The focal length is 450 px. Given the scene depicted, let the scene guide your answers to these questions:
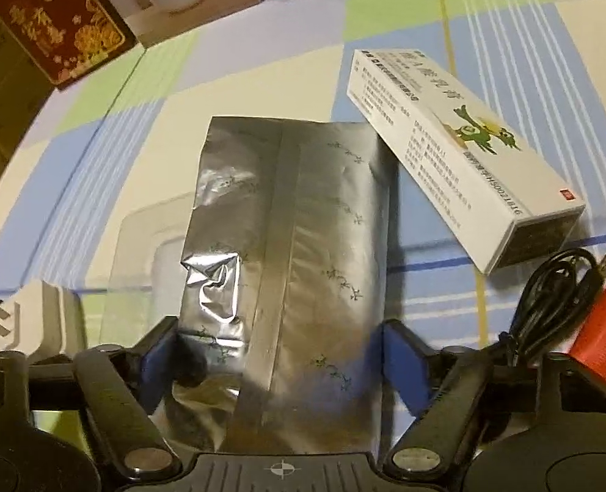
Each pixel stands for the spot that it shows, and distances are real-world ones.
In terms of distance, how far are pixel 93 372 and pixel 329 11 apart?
303mm

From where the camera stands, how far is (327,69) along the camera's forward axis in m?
0.266

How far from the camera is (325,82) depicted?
10.24 inches

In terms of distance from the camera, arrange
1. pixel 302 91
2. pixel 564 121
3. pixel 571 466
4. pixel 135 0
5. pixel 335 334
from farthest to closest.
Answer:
pixel 135 0 → pixel 302 91 → pixel 564 121 → pixel 335 334 → pixel 571 466

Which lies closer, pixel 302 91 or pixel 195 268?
pixel 195 268

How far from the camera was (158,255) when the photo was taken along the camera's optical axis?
23.2 centimetres

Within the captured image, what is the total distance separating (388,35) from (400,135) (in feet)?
0.409

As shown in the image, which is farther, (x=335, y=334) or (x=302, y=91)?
(x=302, y=91)

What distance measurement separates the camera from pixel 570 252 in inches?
5.71

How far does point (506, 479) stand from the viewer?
0.053 metres

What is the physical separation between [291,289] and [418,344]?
0.038m

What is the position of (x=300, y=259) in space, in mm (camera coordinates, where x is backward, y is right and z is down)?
(-133, -1, 4)

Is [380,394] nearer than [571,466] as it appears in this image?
No

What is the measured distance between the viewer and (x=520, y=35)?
0.220 m

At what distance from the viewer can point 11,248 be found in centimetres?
30.2

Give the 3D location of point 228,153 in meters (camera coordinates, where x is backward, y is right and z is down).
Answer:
(-0.149, -0.025, -0.031)

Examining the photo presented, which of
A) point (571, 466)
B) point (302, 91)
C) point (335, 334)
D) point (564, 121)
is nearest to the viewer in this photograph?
point (571, 466)

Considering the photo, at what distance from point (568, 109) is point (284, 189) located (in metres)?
0.144

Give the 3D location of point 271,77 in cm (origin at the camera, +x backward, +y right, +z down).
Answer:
(-28.5, -2.0, -11.0)

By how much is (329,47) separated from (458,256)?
0.178 meters

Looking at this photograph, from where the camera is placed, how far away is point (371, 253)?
0.453 ft

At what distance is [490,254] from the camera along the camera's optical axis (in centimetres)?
13.7

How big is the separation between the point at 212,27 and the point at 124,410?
37.3 cm
